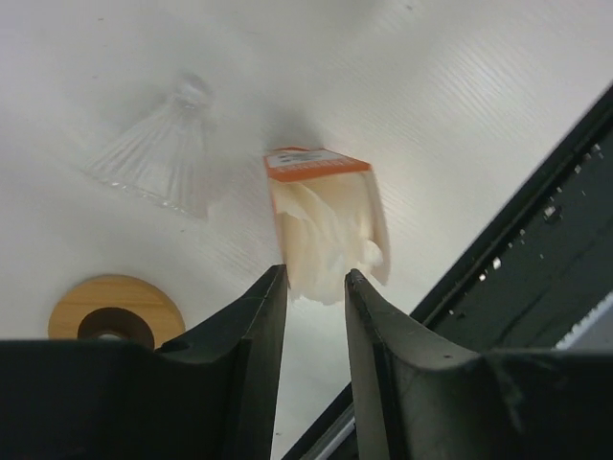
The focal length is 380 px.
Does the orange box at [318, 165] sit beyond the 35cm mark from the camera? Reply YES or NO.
NO
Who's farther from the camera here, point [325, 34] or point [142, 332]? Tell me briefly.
Looks like point [142, 332].
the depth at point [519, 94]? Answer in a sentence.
I'd say 30.9cm.
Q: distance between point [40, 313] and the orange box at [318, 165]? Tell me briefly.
Approximately 30.9cm.
